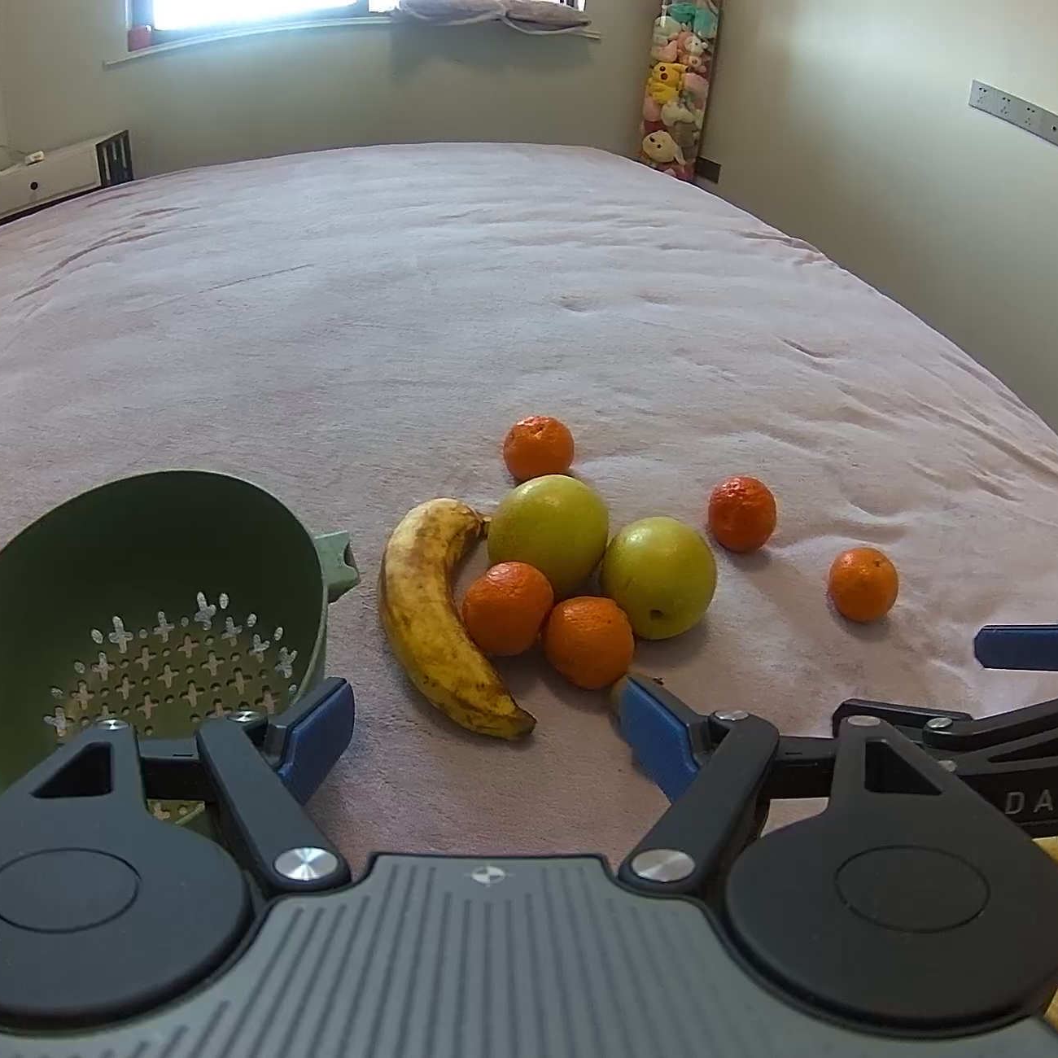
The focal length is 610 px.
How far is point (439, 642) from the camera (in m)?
0.279
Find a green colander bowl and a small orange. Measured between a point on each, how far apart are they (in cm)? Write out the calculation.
Green colander bowl: pixel (168, 601), depth ≈ 30.6 cm
Small orange: pixel (589, 644), depth ≈ 28.3 cm
Gap across the image ≈ 22.7 cm
Depth gap = 30.6 - 28.3 = 2.3 cm
Straight-line distance = sqrt(gap across the image^2 + depth gap^2) = sqrt(22.7^2 + 2.3^2) = 22.8 cm
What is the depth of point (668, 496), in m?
0.399
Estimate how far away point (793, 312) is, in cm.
67.7
